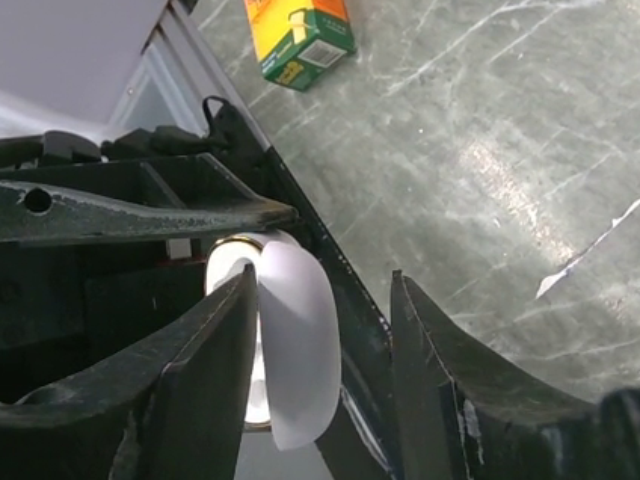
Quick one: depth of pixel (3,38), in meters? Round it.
~0.65 meters

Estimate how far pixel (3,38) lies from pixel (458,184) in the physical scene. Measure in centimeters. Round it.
~53 centimeters

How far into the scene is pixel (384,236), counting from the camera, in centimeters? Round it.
~46 centimeters

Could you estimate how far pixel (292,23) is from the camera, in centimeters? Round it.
~47 centimeters

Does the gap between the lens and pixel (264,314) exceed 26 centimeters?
no

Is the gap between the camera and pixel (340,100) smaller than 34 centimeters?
no

